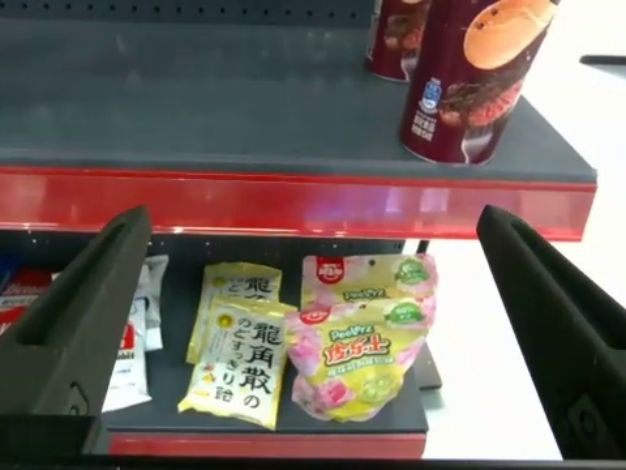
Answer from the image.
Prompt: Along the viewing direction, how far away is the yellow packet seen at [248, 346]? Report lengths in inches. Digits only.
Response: 24.5

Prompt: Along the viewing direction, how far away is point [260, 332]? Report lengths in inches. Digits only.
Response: 25.6

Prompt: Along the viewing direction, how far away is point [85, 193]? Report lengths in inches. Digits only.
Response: 9.5

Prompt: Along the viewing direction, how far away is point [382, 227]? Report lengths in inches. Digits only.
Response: 11.0

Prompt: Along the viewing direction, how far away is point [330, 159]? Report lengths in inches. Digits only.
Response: 10.4

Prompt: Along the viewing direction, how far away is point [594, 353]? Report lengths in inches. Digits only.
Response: 3.2

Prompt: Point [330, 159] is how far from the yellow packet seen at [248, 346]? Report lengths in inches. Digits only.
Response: 16.9

